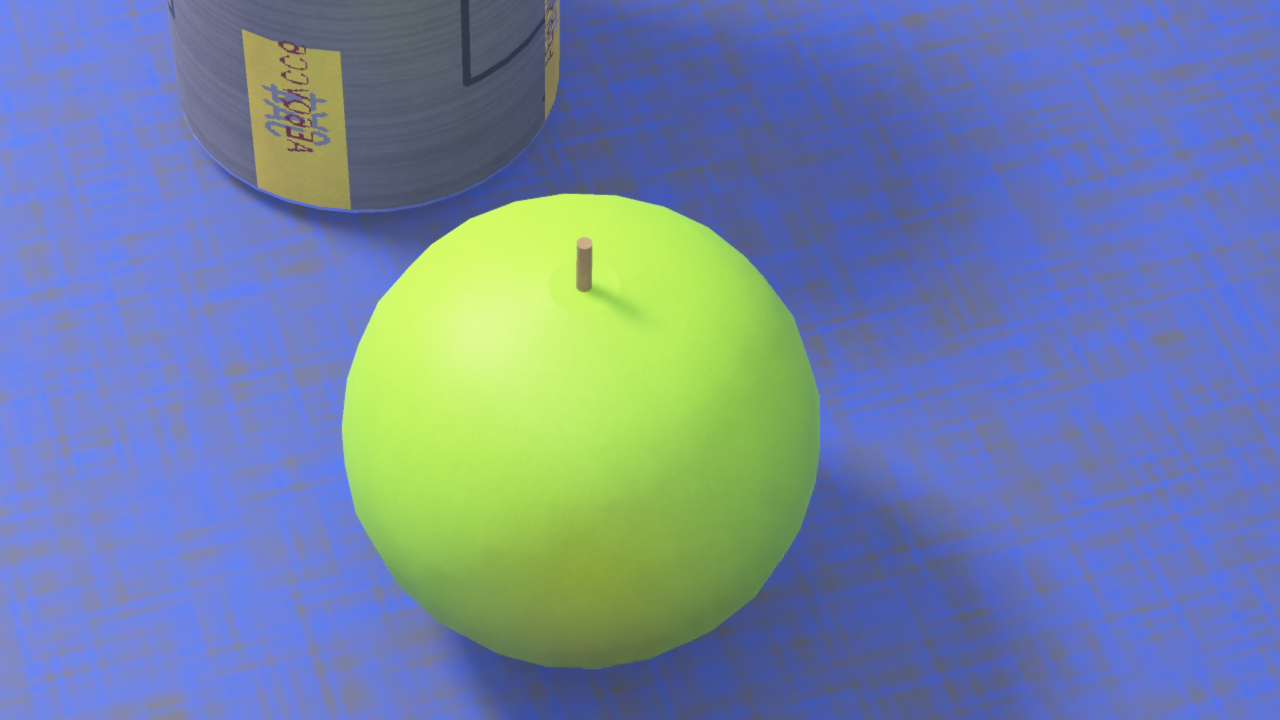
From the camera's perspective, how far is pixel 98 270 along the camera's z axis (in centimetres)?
59.7

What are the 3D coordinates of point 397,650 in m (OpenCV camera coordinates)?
(-0.041, 0.049, 0.544)

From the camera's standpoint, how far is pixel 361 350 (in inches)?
20.44

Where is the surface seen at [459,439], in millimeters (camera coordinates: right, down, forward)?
(-28, 12, 495)

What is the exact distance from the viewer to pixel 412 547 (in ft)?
1.662

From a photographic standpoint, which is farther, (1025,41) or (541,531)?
(1025,41)

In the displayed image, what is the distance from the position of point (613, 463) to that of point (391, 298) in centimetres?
5.2

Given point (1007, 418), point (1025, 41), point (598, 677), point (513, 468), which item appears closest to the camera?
point (513, 468)

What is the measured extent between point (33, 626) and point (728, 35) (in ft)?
0.618

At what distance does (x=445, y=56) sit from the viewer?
1.890 ft

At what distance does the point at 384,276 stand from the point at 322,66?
45 mm

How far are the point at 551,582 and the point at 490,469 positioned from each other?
0.020 meters

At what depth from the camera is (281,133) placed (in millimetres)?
589

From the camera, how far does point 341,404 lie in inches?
22.75

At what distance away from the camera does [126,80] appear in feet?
2.061

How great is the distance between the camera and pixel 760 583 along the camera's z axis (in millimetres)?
520

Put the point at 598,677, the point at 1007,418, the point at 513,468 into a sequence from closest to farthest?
the point at 513,468
the point at 598,677
the point at 1007,418

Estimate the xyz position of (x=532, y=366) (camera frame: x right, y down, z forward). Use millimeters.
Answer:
(-17, 1, 494)

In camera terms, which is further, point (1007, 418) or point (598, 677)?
point (1007, 418)

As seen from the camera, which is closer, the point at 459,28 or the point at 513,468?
the point at 513,468

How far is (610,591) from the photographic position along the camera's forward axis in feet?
1.638

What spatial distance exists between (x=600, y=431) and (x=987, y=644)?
94mm

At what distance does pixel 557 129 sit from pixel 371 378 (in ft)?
0.408
